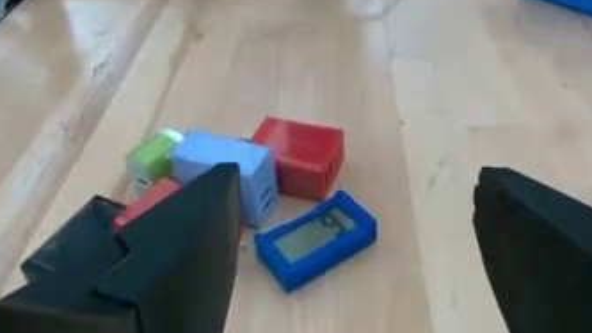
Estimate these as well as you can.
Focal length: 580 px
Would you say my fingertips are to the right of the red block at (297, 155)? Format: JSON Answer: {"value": true}
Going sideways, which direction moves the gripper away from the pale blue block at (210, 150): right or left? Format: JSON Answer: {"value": "right"}
